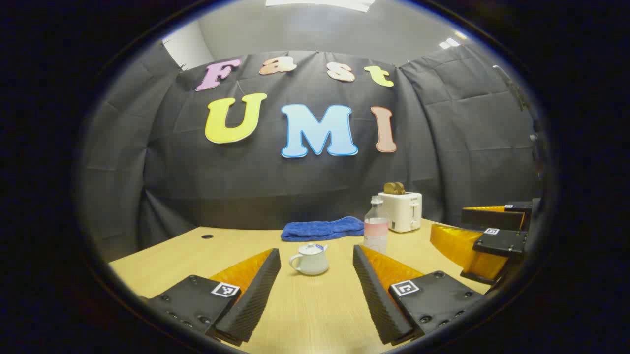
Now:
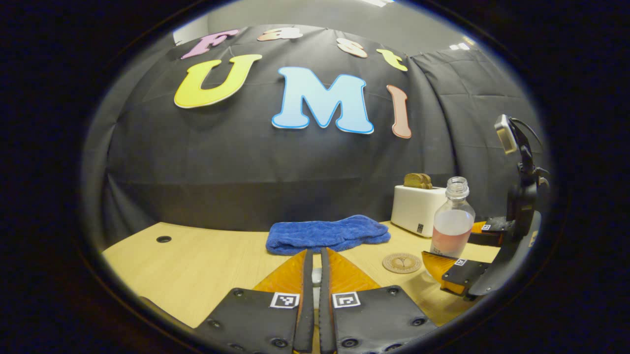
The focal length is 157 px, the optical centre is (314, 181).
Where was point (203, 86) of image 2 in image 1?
[226, 124]
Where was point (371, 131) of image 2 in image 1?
[355, 152]
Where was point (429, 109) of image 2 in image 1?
[413, 122]
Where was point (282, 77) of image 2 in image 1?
[285, 115]
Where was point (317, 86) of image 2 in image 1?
[312, 120]
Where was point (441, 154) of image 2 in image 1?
[426, 162]
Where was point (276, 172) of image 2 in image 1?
[287, 188]
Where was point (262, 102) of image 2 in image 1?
[272, 135]
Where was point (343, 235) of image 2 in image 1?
[332, 229]
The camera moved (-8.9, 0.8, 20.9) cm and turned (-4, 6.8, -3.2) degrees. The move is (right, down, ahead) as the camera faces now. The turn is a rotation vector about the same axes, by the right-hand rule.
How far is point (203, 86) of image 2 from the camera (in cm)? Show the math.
In image 1: (226, 124)
Lens distortion: too large to triangulate
Estimated depth ≈ 36.8 cm
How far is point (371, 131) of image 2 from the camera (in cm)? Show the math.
In image 1: (355, 152)
Lens distortion: too large to triangulate
Estimated depth ≈ 55.0 cm
